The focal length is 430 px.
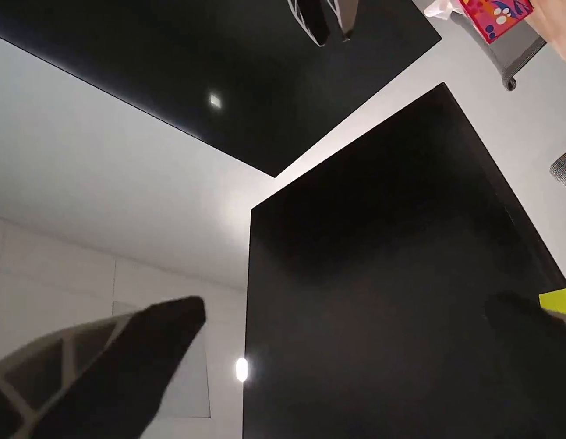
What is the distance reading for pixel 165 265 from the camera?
265.1 cm

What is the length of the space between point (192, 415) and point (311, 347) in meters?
2.21

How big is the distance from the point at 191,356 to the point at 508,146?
86.02 inches

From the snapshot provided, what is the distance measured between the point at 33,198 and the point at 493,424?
2.22 metres

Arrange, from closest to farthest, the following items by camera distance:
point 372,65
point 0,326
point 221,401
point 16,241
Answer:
point 372,65, point 0,326, point 16,241, point 221,401

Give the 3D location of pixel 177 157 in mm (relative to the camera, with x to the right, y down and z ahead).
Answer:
(-481, -274, 1954)

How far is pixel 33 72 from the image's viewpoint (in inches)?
59.98

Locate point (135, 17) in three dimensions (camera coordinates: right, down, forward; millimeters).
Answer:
(-481, -635, 1324)

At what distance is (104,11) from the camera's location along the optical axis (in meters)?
1.29

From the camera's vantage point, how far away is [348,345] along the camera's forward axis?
16.54 inches

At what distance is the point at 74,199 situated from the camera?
2.09m

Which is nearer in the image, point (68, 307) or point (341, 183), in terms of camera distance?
point (341, 183)

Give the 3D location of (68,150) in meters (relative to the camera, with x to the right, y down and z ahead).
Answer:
(-0.921, -0.290, 1.841)

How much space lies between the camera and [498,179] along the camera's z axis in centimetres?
39.6

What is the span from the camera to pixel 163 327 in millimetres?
94

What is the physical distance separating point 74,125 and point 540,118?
223.9 centimetres

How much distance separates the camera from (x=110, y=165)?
1.94 m

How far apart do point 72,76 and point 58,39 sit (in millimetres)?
231

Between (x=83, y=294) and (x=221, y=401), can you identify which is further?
(x=221, y=401)

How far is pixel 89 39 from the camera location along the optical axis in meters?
1.36

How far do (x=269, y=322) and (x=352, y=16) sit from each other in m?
0.35

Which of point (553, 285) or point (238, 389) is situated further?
point (238, 389)

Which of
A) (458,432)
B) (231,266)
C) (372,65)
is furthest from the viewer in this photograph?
(231,266)
